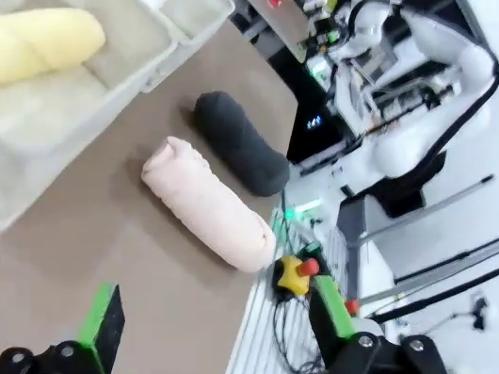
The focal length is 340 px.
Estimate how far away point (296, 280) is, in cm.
76.8
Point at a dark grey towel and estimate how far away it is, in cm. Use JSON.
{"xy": [221, 120], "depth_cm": 54.2}
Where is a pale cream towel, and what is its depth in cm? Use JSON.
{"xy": [177, 173], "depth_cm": 40.9}
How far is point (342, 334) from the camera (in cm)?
9.9
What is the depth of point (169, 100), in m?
0.55
